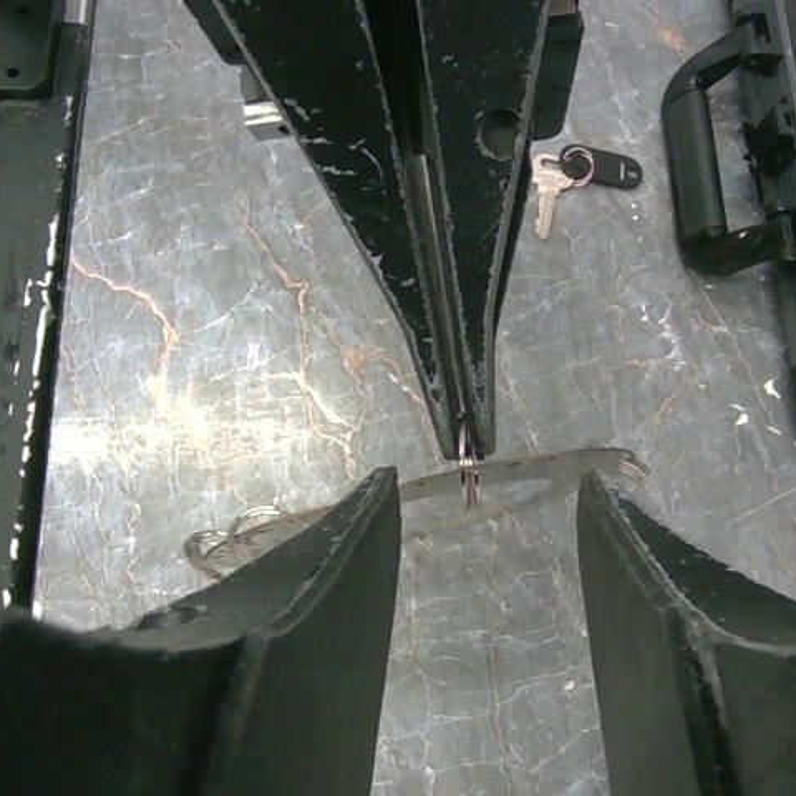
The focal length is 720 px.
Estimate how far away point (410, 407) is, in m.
0.345
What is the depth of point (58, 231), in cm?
34.8
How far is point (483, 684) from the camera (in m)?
0.311
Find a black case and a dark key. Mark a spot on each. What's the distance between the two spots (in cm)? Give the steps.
Black case: pixel (780, 58), depth ≈ 37.4 cm
Dark key: pixel (599, 166), depth ≈ 39.9 cm
Difference across the image ≈ 10.4 cm
Depth difference = 39.9 − 37.4 = 2.5 cm
Straight-line distance = √(difference across the image² + depth difference²) = √(10.4² + 2.5²) = 10.7 cm
